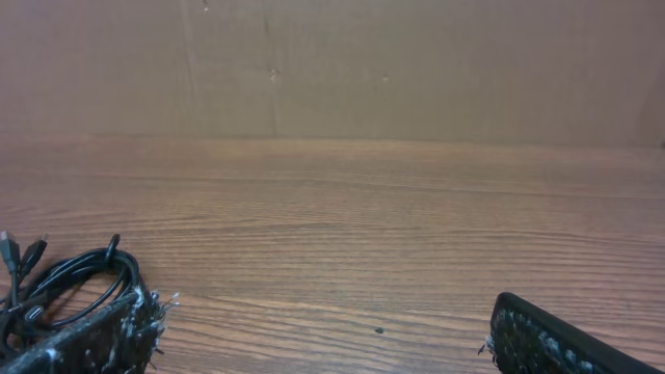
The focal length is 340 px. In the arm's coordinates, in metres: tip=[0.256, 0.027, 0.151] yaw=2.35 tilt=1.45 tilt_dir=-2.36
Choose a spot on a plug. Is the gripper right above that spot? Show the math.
Plug: pixel (35, 249)
Spot straight below the gripper: below the image
Offset right in the image ≈ -0.288 m
Offset up in the image ≈ 0.181 m
Image right, in the arm's axes = (cos(yaw), sin(yaw)) = (cos(2.35), sin(2.35)) = (-0.703, 0.711)
Image up, in the arm's axes = (-sin(yaw), cos(yaw)) = (-0.711, -0.703)
Move = offset right * image right + offset up * image up = -0.288 * (-0.703, 0.711) + 0.181 * (-0.711, -0.703) = (0.074, -0.332) m
Target = tip + move = (0.256, 0.027) + (0.074, -0.332) = (0.330, -0.305) m
Length of the move = sqrt(0.074^2 + (-0.332)^2) = 0.340 m
Lined up (within 0.02 m)? 0.340 >= 0.02, so no
